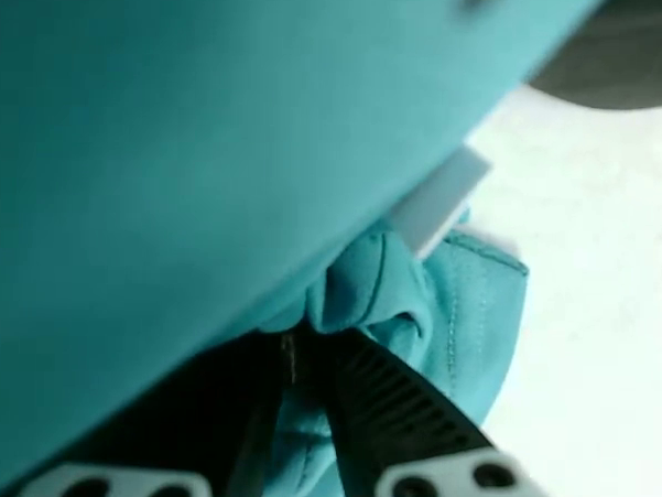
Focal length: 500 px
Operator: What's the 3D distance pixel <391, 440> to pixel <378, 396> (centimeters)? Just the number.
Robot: 1.2
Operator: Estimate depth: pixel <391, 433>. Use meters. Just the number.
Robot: 0.087
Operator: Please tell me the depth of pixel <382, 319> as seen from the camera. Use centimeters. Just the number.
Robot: 11.2
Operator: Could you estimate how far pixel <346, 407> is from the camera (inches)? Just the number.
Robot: 3.7
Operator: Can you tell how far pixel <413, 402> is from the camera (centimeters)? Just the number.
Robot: 9.4
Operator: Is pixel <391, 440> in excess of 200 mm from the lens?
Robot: No
